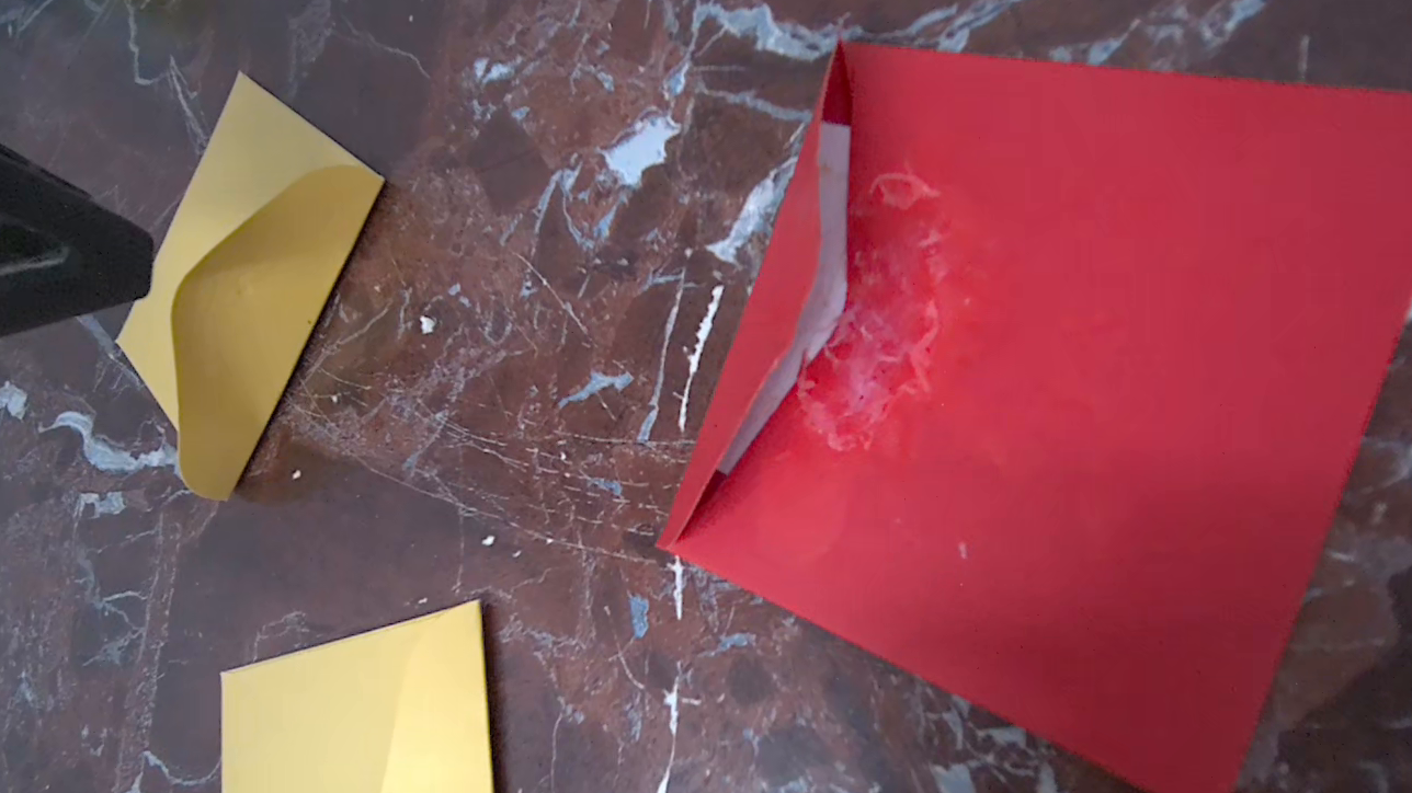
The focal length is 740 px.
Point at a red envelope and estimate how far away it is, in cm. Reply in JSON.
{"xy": [1094, 410], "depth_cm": 12.8}
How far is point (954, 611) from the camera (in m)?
0.133
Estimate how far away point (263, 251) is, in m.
0.222
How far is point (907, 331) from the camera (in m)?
0.145
